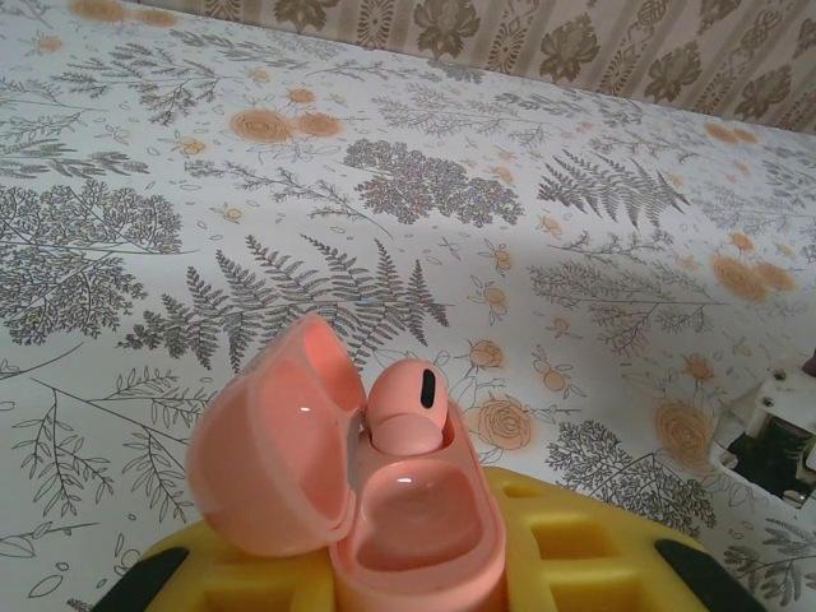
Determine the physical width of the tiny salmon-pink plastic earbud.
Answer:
About 15 millimeters.
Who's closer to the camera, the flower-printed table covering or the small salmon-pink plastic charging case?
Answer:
The small salmon-pink plastic charging case.
